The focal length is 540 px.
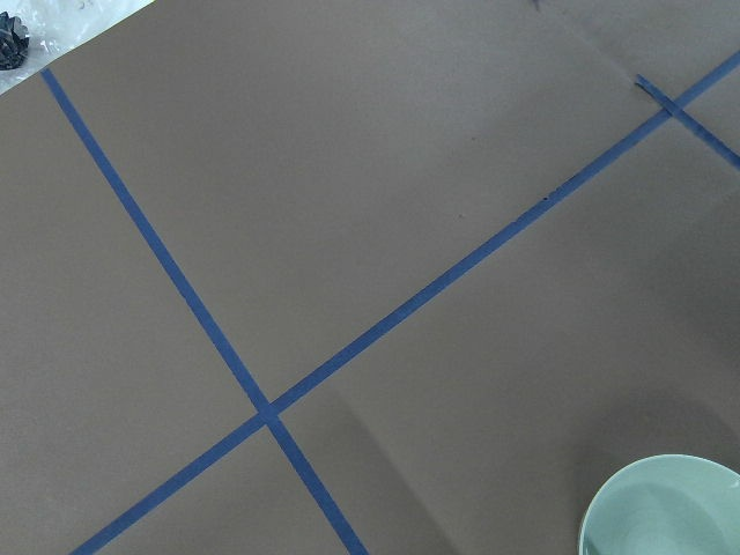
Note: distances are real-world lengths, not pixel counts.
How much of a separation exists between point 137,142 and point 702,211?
0.46 meters

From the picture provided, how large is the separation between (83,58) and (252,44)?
163mm

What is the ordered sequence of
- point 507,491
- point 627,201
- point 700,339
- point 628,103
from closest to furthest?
1. point 507,491
2. point 700,339
3. point 627,201
4. point 628,103

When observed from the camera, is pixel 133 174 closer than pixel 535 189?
No

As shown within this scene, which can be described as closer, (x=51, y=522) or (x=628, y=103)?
(x=51, y=522)

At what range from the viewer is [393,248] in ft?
1.36

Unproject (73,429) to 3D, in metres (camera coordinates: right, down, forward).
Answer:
(-0.215, 0.108, 0.388)

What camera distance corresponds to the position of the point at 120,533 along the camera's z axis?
361 millimetres

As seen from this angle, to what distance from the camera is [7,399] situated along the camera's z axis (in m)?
0.40

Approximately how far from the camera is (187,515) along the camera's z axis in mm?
362

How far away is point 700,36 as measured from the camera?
45.9 centimetres

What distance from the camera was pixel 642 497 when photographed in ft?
1.12

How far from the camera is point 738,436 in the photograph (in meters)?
0.35

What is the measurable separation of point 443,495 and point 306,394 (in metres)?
0.12

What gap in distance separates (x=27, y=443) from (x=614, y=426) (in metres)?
0.41

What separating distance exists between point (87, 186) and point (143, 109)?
86 millimetres

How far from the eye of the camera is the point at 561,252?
404mm

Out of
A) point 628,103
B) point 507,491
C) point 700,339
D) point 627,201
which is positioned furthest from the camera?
point 628,103

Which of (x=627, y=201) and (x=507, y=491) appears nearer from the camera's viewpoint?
(x=507, y=491)

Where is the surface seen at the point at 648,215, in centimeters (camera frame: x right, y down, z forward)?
(21.1, -4.9, 40.8)

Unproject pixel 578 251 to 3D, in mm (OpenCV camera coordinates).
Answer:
(156, -22, 403)

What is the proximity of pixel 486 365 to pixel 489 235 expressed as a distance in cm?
10.1

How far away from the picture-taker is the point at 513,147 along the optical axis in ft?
1.43
